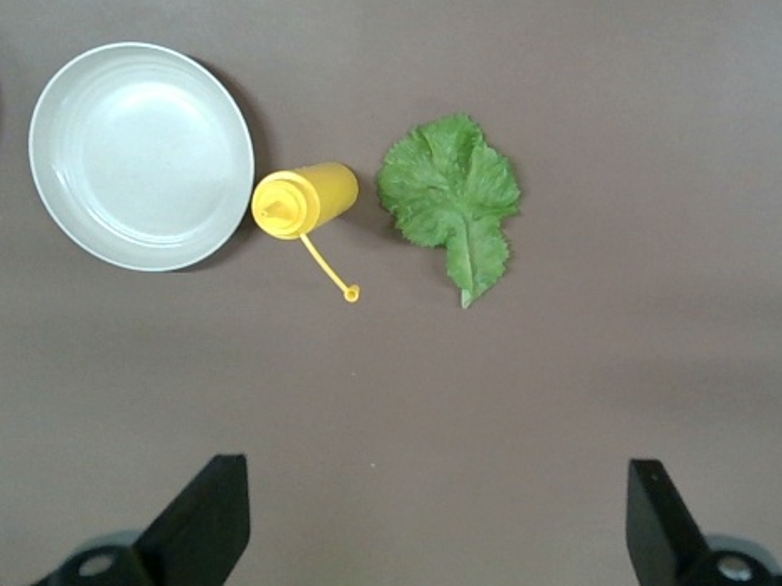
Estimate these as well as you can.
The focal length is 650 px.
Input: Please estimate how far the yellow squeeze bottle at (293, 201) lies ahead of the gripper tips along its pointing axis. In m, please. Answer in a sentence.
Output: Depth-wise, along the approach, the yellow squeeze bottle at (293, 201) lies in front of the fingers by 0.280 m.
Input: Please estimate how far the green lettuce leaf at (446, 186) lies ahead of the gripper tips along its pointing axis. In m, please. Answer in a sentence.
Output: Depth-wise, along the approach, the green lettuce leaf at (446, 186) lies in front of the fingers by 0.415 m.
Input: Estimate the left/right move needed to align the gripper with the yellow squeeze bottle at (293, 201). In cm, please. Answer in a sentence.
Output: Laterally, the yellow squeeze bottle at (293, 201) lies away from the gripper tips by 11.6 cm left.
